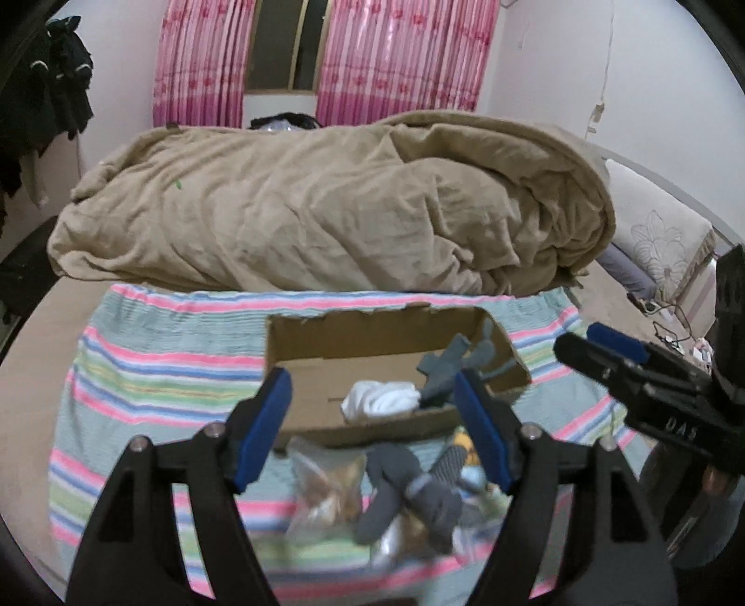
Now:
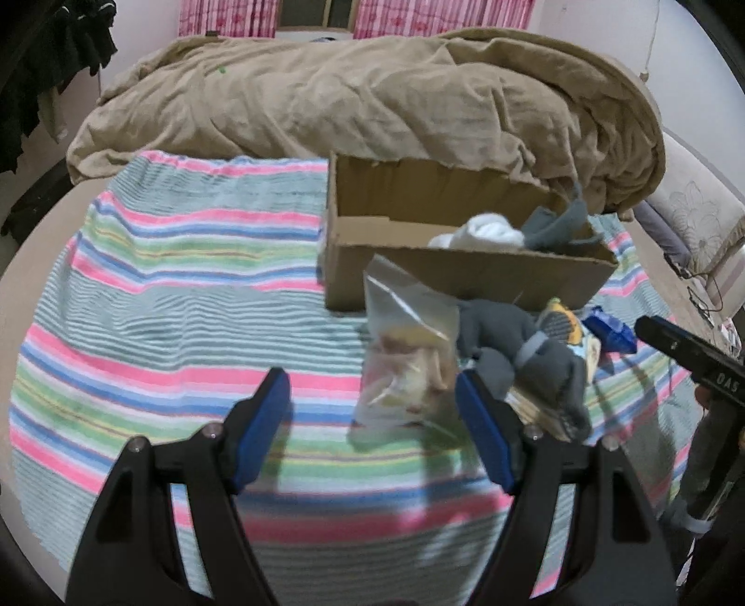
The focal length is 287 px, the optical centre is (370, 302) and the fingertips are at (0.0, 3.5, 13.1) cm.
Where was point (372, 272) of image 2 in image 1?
[292, 446]
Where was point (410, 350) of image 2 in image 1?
[325, 491]
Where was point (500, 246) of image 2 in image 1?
[390, 416]
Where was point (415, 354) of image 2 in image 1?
[329, 493]
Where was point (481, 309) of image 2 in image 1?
[382, 456]
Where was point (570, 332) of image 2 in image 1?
[465, 461]
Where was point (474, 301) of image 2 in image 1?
[378, 446]
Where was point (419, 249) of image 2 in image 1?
[323, 429]
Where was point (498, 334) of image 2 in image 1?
[393, 476]
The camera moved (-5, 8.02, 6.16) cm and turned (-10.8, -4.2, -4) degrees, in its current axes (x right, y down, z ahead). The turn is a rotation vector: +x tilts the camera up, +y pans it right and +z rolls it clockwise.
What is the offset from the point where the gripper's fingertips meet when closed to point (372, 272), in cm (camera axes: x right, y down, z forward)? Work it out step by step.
In image 1: (292, 446)
Lens distortion: too large to triangulate
Estimated depth ≈ 14.0 cm
Right of the camera = (x - centre x) · depth / focal length = (372 - 370) · 14.0 / 287 = 0.1 cm
Down from the camera = (y - centre y) · depth / focal length = (272 - 302) · 14.0 / 287 = -1.5 cm
Offset = (right, down, depth) - fingertips = (0.1, -1.5, 14.0) - (0.0, 3.5, 13.1) = (0.1, -5.0, 0.9) cm
If I closed now, would that point be between the fingertips? no
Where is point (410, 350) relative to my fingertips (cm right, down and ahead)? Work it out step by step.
In image 1: (325, 491)
Lens distortion: too large to triangulate
Estimated depth ≈ 14.1 cm
Right of the camera = (x - centre x) · depth / focal length = (410 - 370) · 14.1 / 287 = 2.0 cm
Down from the camera = (y - centre y) · depth / focal length = (350 - 302) · 14.1 / 287 = 2.4 cm
Offset = (right, down, depth) - fingertips = (2.0, 2.4, 14.1) - (0.0, 3.5, 13.1) = (2.0, -1.1, 1.0) cm
If I closed now, would that point be between the fingertips? maybe
